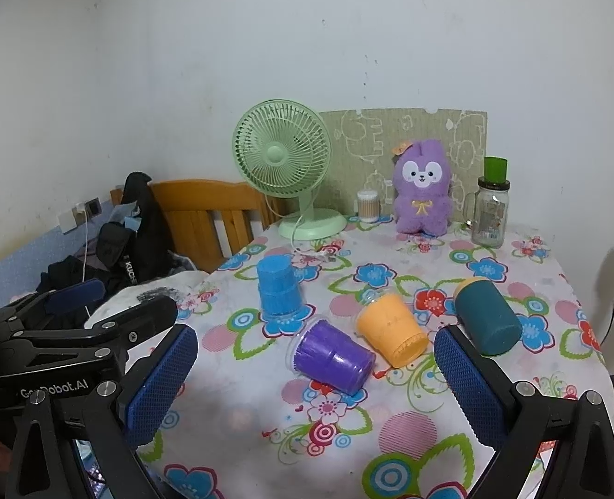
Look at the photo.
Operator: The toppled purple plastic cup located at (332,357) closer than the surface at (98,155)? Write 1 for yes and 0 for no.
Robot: 1
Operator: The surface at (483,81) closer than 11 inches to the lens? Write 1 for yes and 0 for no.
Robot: 0
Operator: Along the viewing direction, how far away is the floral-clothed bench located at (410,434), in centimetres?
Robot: That's 22.8 centimetres.
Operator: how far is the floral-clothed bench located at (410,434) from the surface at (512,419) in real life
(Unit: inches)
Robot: Around 8.9 inches.
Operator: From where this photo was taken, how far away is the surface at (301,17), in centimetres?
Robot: Its depth is about 57.2 centimetres.
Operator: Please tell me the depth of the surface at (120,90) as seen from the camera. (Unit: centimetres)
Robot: Depth: 92.1 centimetres.
